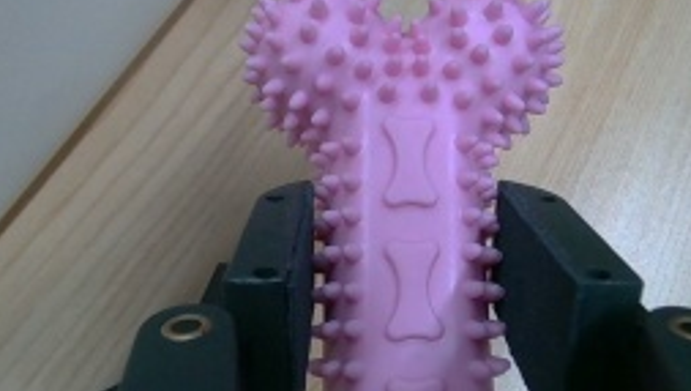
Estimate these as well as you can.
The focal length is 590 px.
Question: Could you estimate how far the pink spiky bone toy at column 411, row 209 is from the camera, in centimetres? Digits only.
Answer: 8.3

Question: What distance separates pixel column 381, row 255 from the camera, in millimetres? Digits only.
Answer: 81

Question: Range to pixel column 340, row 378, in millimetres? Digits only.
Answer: 79

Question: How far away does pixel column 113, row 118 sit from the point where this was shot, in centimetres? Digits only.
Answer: 18.2

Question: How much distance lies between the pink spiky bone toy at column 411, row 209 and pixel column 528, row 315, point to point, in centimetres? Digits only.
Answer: 2.2

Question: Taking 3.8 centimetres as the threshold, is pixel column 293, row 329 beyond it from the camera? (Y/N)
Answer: Y

